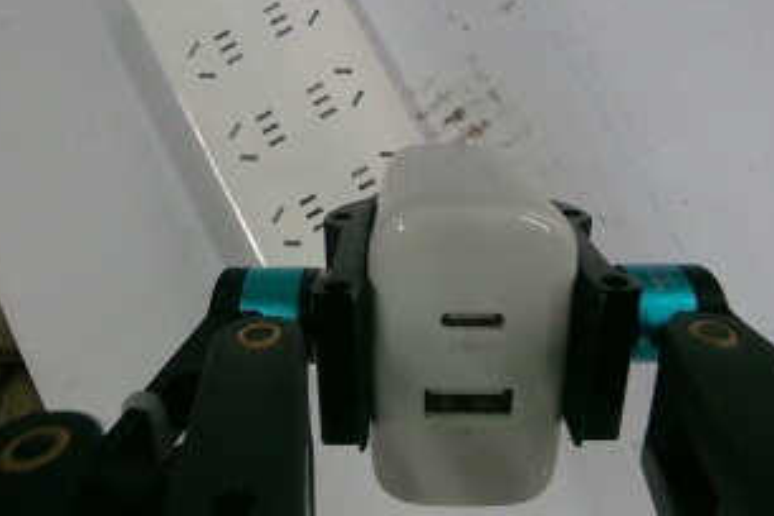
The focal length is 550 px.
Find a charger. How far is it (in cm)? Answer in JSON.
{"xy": [471, 340], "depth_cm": 8.1}
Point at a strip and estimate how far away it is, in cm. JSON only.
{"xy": [276, 99], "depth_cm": 23.9}
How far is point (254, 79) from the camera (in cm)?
24.0
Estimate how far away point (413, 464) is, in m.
0.09
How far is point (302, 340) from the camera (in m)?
0.07
